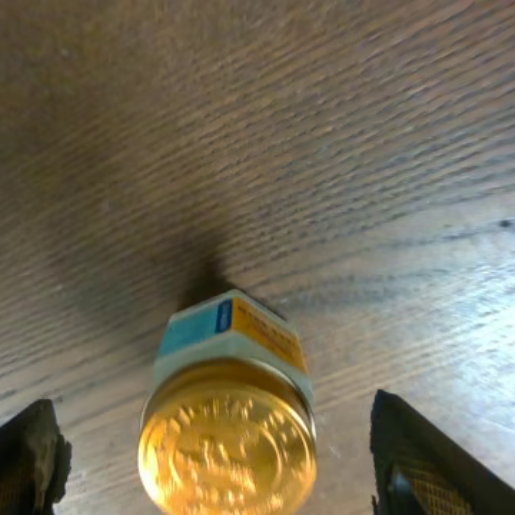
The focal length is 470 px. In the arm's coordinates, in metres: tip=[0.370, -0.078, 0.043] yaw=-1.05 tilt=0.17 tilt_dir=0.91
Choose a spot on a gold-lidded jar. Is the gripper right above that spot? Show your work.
Gold-lidded jar: pixel (226, 459)
Going straight down, the gripper lands at: (195, 421)
Offset right in the picture ≈ 0.007 m
Offset up in the picture ≈ -0.008 m
Picture right, in the arm's axes = (cos(yaw), sin(yaw)) = (cos(-1.05), sin(-1.05)) = (0.498, -0.867)
Picture up, in the arm's axes = (-sin(yaw), cos(yaw)) = (0.867, 0.498)
Move = offset right × picture right + offset up × picture up = 0.007 × (0.498, -0.867) + (-0.008) × (0.867, 0.498) = (-0.003, -0.010) m
Target = tip + move = (0.370, -0.078) + (-0.003, -0.010) = (0.367, -0.088) m
Length of the move = √((-0.003)² + (-0.010)²) = 0.010 m
Lined up (within 0.02 m)? 0.010 < 0.02, so yes
